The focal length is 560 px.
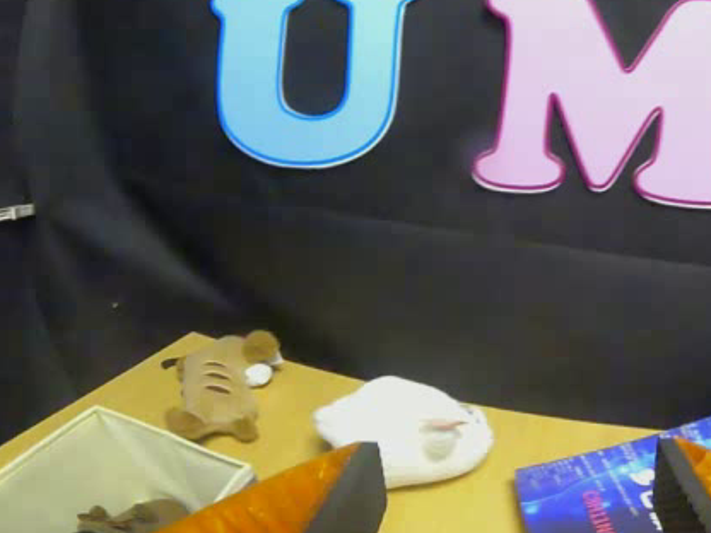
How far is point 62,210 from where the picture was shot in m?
1.06

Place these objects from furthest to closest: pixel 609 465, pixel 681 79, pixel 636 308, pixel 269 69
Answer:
pixel 269 69 → pixel 636 308 → pixel 681 79 → pixel 609 465

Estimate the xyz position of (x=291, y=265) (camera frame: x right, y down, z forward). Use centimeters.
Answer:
(-10.5, -0.1, 90.8)

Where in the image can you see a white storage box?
[47, 496]

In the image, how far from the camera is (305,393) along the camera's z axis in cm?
82.3

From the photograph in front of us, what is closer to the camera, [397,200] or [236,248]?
[397,200]

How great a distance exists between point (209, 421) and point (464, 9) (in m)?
0.69

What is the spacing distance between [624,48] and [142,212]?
2.910 ft

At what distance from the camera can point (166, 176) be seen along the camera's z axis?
960mm

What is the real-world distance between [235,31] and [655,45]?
24.50 inches

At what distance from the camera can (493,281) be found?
0.78m

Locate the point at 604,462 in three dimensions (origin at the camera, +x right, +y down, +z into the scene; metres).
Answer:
(0.250, 0.248, 0.526)

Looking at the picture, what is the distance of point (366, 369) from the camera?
3.052ft

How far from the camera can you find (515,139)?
2.278ft

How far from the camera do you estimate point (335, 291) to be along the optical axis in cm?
89.2

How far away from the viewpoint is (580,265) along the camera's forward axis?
0.72 meters

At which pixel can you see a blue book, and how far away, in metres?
(592, 516), 0.460 metres

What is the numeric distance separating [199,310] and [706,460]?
40.32 inches

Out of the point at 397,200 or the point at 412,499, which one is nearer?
the point at 412,499

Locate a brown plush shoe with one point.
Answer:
[132, 520]
